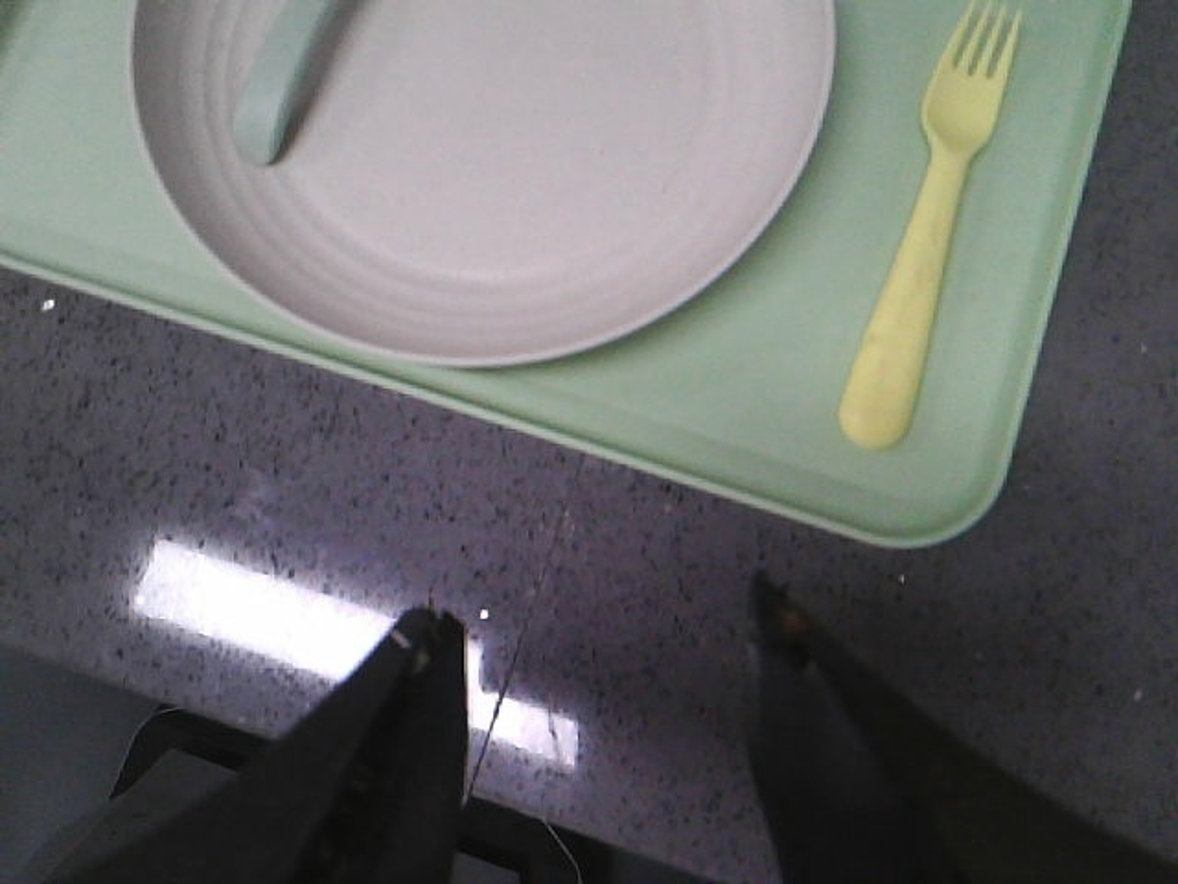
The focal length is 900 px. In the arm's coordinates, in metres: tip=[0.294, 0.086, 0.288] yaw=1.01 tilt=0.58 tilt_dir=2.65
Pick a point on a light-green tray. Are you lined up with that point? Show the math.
Light-green tray: at (718, 400)
Going straight down, the gripper lands at: (630, 641)
Gap right in the image: about 0.031 m
Gap up in the image: about 0.076 m
Image right, in the arm's axes = (cos(yaw), sin(yaw)) = (cos(1.01), sin(1.01)) = (0.532, 0.847)
Image up, in the arm's axes = (-sin(yaw), cos(yaw)) = (-0.847, 0.532)
Move = gap right * image right + gap up * image up = 0.031 * (0.532, 0.847) + 0.076 * (-0.847, 0.532) = (-0.048, 0.067) m
Target = tip + move = (0.294, 0.086) + (-0.048, 0.067) = (0.246, 0.153) m
Distance to move = sqrt((-0.048)^2 + 0.067^2) = 0.082 m
Lined up (within 0.02 m)? 0.082 >= 0.02, so no
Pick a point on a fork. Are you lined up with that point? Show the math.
Fork: at (967, 87)
Going straight down, the gripper lands at: (630, 641)
Gap right in the image: about 0.119 m
Gap up in the image: about 0.180 m
Image right, in the arm's axes = (cos(yaw), sin(yaw)) = (cos(1.01), sin(1.01)) = (0.532, 0.847)
Image up, in the arm's axes = (-sin(yaw), cos(yaw)) = (-0.847, 0.532)
Move = gap right * image right + gap up * image up = 0.119 * (0.532, 0.847) + 0.180 * (-0.847, 0.532) = (-0.089, 0.197) m
Target = tip + move = (0.294, 0.086) + (-0.089, 0.197) = (0.205, 0.283) m
Distance to move = sqrt((-0.089)^2 + 0.197^2) = 0.216 m
Lined up (within 0.02 m)? 0.216 >= 0.02, so no
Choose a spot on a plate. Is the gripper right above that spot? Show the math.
Plate: at (512, 179)
Going straight down, the gripper lands at: (630, 641)
Gap right in the image: about -0.035 m
Gap up in the image: about 0.155 m
Image right, in the arm's axes = (cos(yaw), sin(yaw)) = (cos(1.01), sin(1.01)) = (0.532, 0.847)
Image up, in the arm's axes = (-sin(yaw), cos(yaw)) = (-0.847, 0.532)
Move = gap right * image right + gap up * image up = -0.035 * (0.532, 0.847) + 0.155 * (-0.847, 0.532) = (-0.150, 0.053) m
Target = tip + move = (0.294, 0.086) + (-0.150, 0.053) = (0.144, 0.139) m
Distance to move = sqrt((-0.150)^2 + 0.053^2) = 0.159 m
Lined up (within 0.02 m)? 0.159 >= 0.02, so no
